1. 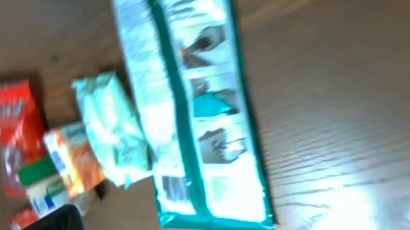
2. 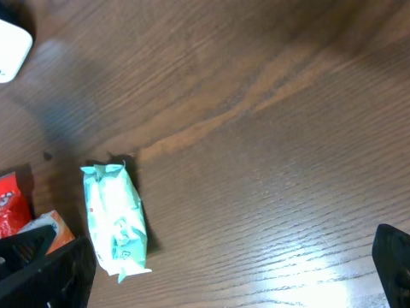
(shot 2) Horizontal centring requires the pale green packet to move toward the right.
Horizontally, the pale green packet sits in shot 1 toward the left.
